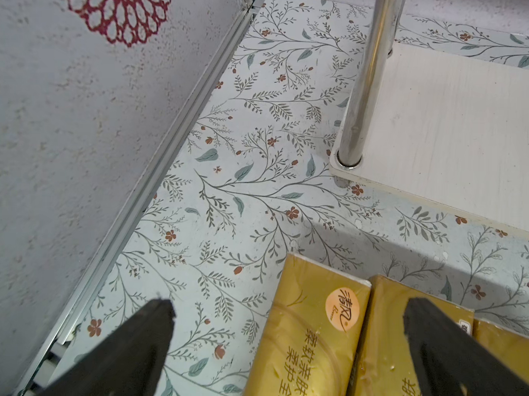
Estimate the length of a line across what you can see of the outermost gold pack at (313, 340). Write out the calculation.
Actual span ≈ 7.8 cm
Edges: (265, 325), (355, 353)
Span in the image = sqrt((355 - 265)^2 + (353 - 325)^2) = 94 px
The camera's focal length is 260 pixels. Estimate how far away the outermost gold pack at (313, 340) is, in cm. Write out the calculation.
Depth = focal length * actual span / span in the image = 260 * 7.8 / 94 = 21.6 cm
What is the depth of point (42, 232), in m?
0.30
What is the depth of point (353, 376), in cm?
21.3
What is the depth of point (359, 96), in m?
0.20
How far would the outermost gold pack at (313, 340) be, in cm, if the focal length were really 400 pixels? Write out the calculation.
Depth = focal length * actual span / span in the image = 400 * 7.8 / 94 = 33.2 cm
